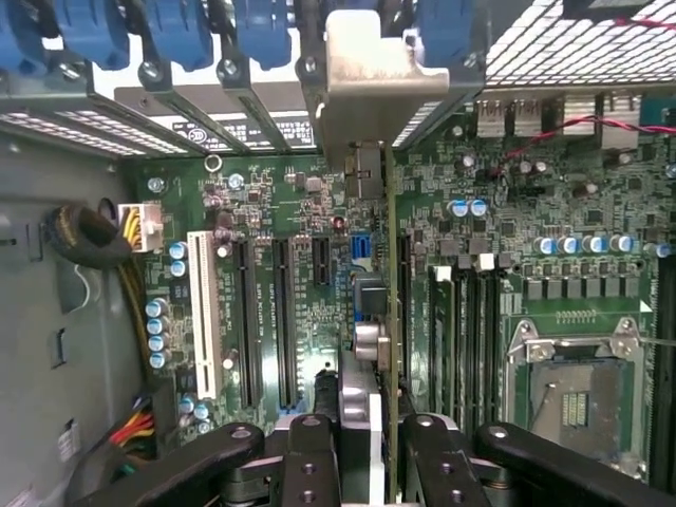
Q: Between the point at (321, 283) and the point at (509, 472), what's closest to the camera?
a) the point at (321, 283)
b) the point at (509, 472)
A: b
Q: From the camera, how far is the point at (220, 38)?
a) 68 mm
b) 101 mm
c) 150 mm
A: b
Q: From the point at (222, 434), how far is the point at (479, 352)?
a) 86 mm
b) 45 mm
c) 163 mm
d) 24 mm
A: c
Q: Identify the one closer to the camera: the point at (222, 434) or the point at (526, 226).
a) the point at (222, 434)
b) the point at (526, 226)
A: a
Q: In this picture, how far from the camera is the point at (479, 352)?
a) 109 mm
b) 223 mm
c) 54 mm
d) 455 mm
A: b
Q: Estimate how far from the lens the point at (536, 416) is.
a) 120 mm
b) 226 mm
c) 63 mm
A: b
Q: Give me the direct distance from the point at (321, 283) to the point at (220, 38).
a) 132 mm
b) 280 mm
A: a
